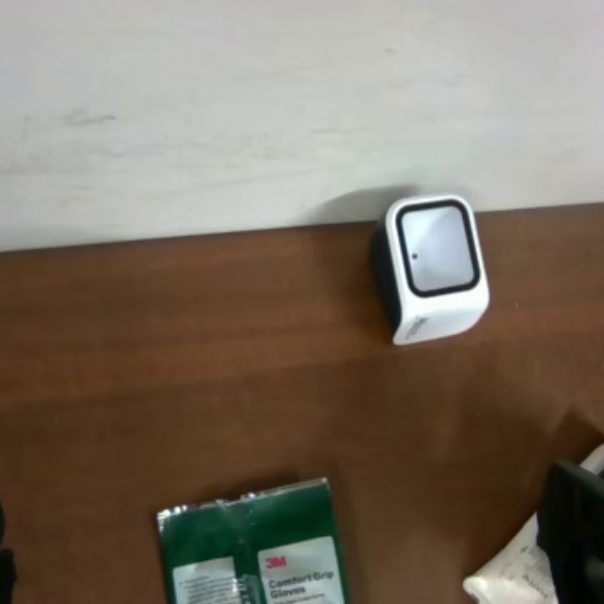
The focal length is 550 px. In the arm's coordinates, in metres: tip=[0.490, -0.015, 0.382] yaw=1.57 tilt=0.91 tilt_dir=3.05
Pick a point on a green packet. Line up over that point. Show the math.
Green packet: at (251, 547)
Where the gripper would land: (215, 549)
Gap right in the image ≈ 0.028 m
Gap up in the image ≈ 0.001 m
Image right, in the arm's axes = (cos(yaw), sin(yaw)) = (cos(1.57), sin(1.57)) = (0.001, 1.000)
Image up, in the arm's axes = (-sin(yaw), cos(yaw)) = (-1.000, 0.001)
Move = gap right × image right + gap up × image up = 0.028 × (0.001, 1.000) + 0.001 × (-1.000, 0.001) = (-0.001, 0.028) m
Goal = tip + move = (0.490, -0.015) + (-0.001, 0.028) = (0.489, 0.013) m
Distance to move = √((-0.001)² + 0.028²) = 0.028 m
Lined up before the move (within 0.02 m)? 0.028 ≥ 0.02, so no
